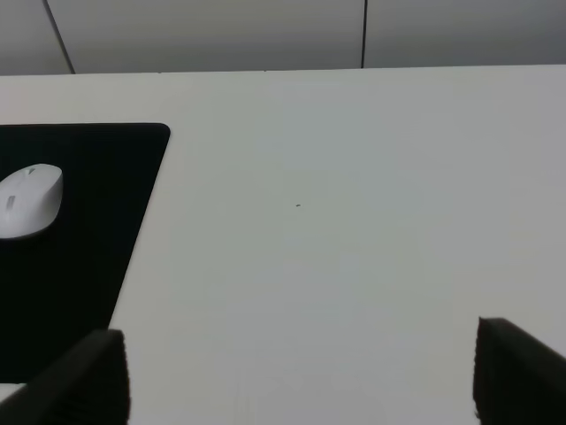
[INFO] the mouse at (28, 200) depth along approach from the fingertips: 369 millimetres
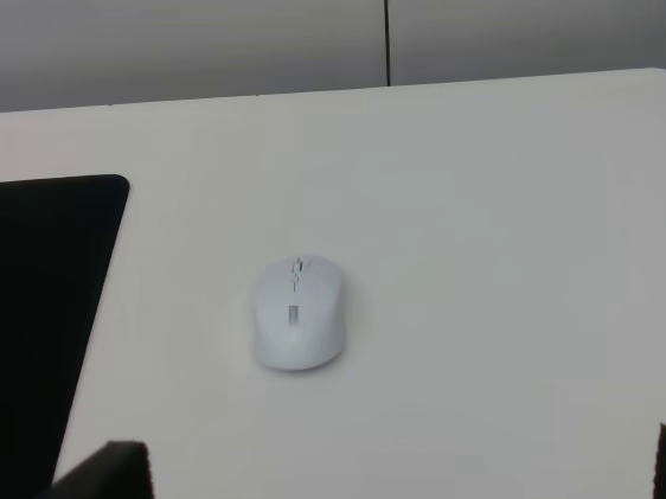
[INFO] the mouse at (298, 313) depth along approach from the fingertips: 324 millimetres
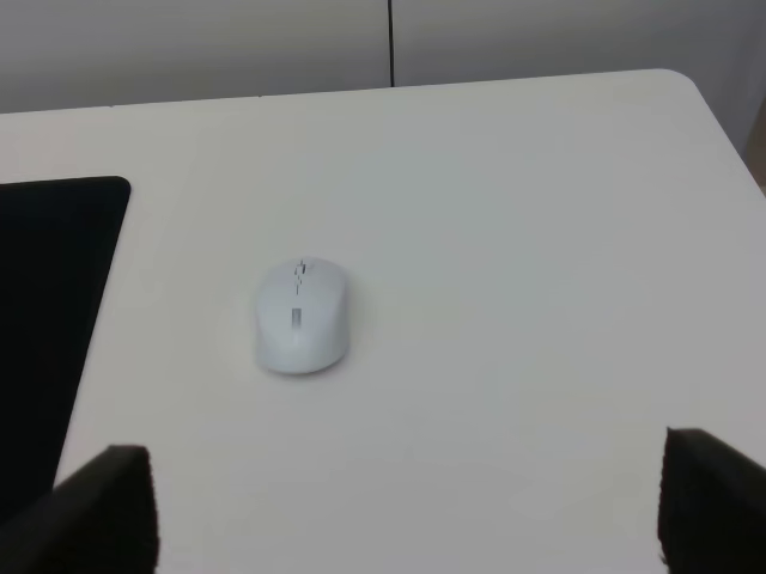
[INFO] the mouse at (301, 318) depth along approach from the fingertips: 321 millimetres
